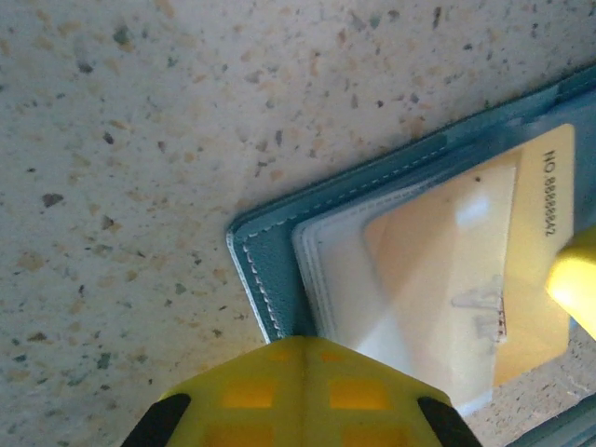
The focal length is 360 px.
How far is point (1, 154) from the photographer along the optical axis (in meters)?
0.055

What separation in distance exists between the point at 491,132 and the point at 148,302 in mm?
94

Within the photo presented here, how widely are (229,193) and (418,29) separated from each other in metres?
0.055

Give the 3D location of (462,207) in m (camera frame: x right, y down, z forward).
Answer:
(0.039, -0.004, 0.087)

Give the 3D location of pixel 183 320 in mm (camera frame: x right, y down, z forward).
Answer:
(-25, 21, 79)

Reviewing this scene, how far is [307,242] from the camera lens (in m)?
0.078

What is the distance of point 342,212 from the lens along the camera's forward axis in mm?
78

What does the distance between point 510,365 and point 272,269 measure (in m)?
0.090

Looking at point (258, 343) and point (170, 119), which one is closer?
point (170, 119)

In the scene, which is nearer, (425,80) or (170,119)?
(170,119)

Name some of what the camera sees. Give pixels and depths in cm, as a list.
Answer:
- slate-blue card holder (268, 272): 8.0 cm
- yellow credit card (466, 270): 9.4 cm

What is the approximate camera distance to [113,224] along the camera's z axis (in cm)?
6.6

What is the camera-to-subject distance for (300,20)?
68mm

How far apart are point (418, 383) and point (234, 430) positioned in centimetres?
3.5

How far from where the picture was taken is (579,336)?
0.181m

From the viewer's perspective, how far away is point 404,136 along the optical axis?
0.289 feet

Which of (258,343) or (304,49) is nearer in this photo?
(304,49)

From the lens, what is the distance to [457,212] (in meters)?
0.087
